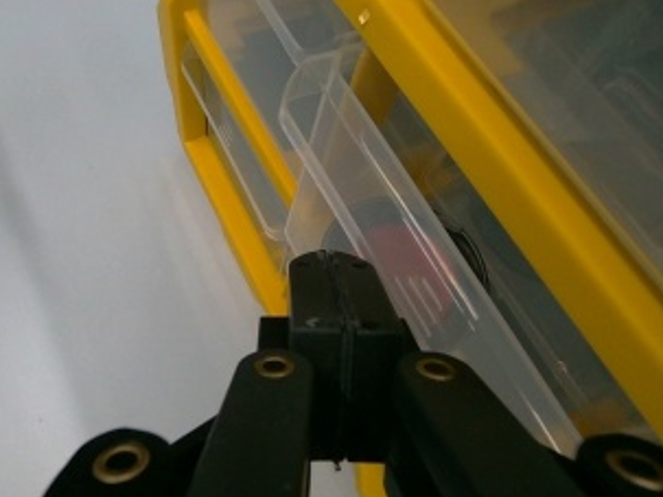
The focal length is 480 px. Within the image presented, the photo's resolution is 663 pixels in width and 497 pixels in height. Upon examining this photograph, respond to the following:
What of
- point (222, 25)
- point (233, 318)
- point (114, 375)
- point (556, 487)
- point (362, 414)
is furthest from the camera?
point (233, 318)

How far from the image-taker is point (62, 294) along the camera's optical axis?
267 mm

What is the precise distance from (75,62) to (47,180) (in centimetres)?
10.5

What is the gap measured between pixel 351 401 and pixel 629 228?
5.6 cm

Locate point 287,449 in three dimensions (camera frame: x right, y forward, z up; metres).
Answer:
(-0.005, 0.057, -0.025)

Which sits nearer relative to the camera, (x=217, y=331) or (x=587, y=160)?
(x=587, y=160)

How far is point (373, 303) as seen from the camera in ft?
0.307

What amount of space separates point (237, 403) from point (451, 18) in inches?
3.37

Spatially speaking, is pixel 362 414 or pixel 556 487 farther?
pixel 362 414

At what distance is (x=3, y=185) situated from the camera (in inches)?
11.31

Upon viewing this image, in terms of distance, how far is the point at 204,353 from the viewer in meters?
0.272

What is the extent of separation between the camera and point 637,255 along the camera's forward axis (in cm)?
8.7

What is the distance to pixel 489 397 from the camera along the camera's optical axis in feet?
0.229

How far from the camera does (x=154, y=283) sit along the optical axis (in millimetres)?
283

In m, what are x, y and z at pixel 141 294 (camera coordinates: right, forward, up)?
(-0.116, 0.278, -0.028)

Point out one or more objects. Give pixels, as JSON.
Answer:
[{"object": "clear drawer", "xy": [384, 239]}]

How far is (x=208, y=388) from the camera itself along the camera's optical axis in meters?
0.264

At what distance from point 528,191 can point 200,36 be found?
18.3 centimetres
